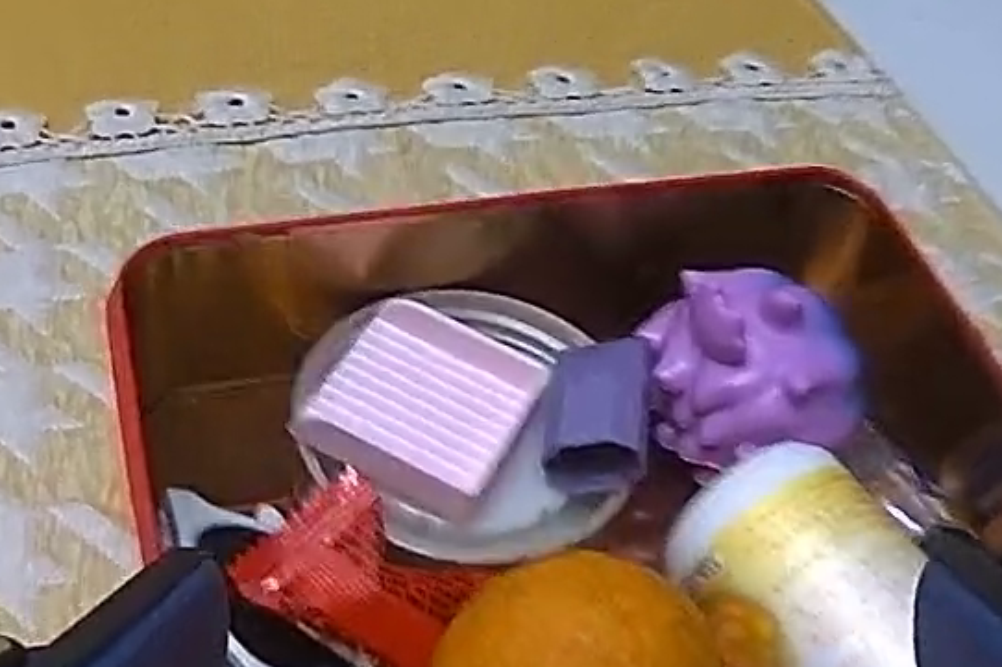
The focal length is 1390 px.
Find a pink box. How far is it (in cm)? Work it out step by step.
Location: (426, 407)
Edge pixels: (341, 357), (506, 455)
Size in the image = √((506 − 341)² + (455 − 357)²) = 192 px
Physical size ≈ 4.3 cm
Distance = focal length × physical size / size in the image = 1390 × 4.3 / 192 = 31.1 cm
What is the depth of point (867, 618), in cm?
25.7
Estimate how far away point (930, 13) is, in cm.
53.6
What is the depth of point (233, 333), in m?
0.311
